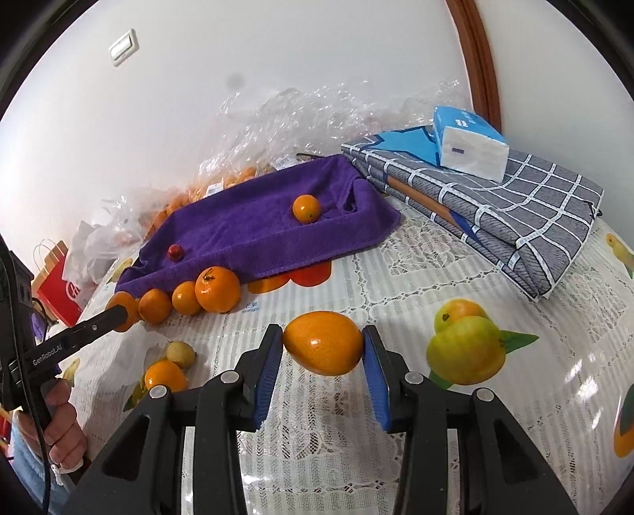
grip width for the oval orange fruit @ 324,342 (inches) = 1.5
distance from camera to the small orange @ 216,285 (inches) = 7.5
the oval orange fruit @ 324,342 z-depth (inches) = 3.9
